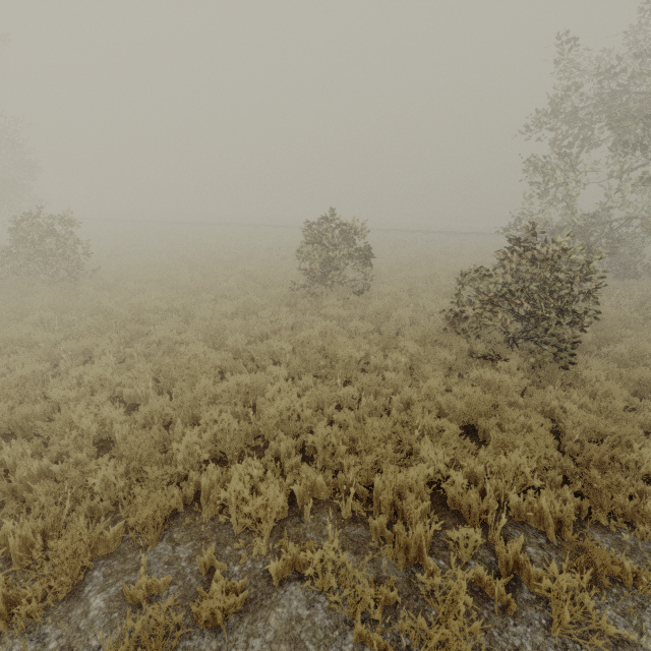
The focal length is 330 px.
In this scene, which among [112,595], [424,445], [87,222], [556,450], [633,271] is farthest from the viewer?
[87,222]

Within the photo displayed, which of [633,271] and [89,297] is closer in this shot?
[89,297]

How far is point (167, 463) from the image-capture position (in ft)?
15.7

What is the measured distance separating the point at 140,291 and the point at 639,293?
20.3 m

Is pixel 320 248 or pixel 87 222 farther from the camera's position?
pixel 87 222

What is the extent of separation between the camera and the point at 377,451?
4.73 m

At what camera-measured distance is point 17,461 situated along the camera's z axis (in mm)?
4395

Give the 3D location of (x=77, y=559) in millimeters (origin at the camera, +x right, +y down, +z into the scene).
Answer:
(-2400, 2272, 3154)

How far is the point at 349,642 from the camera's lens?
111 inches

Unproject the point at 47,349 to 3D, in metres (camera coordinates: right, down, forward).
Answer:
(-6.15, 0.53, 7.20)

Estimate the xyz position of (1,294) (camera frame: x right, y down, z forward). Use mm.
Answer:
(-10941, -1048, 10992)

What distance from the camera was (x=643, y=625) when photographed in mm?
2963

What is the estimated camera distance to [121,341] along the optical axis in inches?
323

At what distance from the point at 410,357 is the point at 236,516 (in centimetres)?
551

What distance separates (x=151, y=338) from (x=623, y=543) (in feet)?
30.3

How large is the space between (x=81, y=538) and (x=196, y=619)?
5.15ft

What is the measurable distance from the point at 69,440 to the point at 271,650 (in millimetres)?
3972

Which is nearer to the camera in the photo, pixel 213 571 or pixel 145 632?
pixel 145 632

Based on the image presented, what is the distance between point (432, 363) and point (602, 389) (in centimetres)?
309

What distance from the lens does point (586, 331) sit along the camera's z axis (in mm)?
7086

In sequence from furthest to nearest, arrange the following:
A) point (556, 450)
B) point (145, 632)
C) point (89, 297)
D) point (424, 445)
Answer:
1. point (89, 297)
2. point (556, 450)
3. point (424, 445)
4. point (145, 632)

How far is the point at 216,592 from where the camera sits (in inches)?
114
